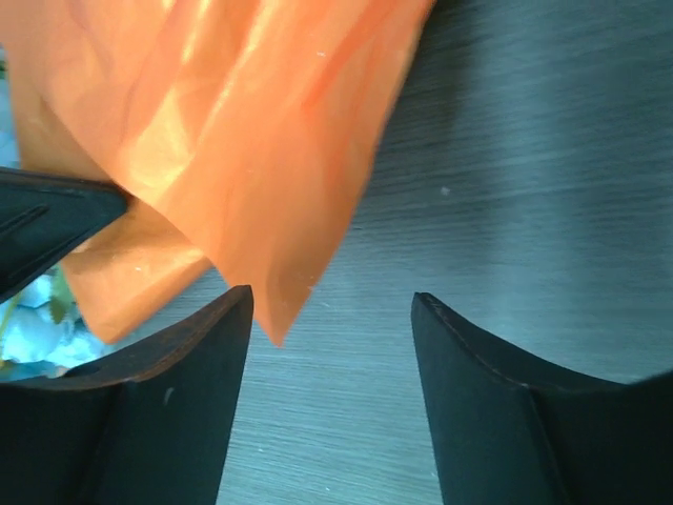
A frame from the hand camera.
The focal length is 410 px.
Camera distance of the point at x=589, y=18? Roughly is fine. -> ~6 inches.
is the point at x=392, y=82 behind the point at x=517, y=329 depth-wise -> Nope.
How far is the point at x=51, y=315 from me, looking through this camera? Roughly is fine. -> ~10 inches.
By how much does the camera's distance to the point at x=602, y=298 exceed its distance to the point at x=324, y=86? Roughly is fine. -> ~1 inch.
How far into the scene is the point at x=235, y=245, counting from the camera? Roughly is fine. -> ~7 inches.
